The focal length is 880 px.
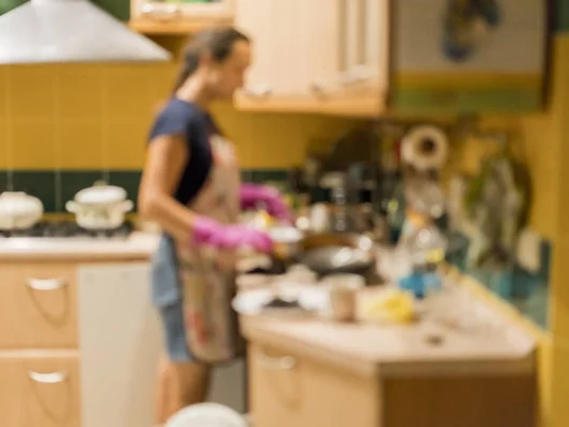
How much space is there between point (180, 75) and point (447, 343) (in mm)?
1153

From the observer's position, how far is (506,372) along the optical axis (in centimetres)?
178

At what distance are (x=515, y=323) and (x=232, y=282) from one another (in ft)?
2.91

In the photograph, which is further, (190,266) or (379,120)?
(379,120)

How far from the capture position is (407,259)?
2583mm

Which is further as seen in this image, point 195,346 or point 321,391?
point 195,346

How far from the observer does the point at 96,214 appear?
10.8 feet

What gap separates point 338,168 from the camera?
340cm

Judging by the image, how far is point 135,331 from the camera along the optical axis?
9.78ft

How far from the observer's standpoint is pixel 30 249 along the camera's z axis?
9.75ft

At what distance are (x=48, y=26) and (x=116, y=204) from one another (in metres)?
0.95

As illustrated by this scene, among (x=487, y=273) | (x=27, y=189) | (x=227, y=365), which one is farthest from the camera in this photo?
(x=27, y=189)

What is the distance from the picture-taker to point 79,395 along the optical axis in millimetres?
3048

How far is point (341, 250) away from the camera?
260cm

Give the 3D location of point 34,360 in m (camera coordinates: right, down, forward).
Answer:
(-0.86, 0.50, 3.02)

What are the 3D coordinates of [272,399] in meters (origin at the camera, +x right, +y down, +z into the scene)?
(-0.03, 0.44, 2.05)

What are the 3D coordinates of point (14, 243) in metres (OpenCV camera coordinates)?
(-0.94, 0.11, 3.06)

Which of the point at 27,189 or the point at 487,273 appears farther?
the point at 27,189

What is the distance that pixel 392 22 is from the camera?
1.71 m

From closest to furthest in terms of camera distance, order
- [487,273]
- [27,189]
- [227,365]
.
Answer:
[487,273] → [227,365] → [27,189]

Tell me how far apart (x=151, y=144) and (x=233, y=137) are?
1176mm

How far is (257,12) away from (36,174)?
1.22 meters

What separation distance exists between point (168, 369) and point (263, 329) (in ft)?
2.25
